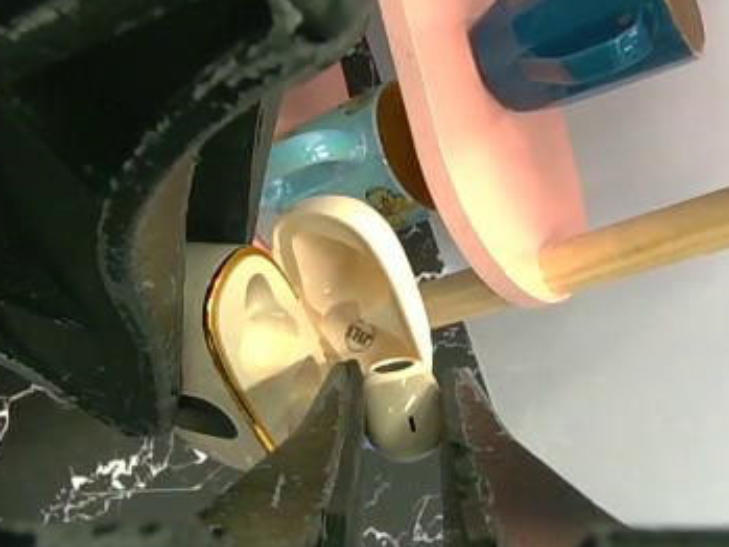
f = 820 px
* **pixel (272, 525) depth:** 7.8 centimetres.
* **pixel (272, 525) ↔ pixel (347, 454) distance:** 2.4 centimetres.
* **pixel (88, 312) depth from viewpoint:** 11.6 centimetres.
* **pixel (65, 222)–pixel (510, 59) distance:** 38.1 centimetres.
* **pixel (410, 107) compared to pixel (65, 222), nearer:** Pixel (65, 222).
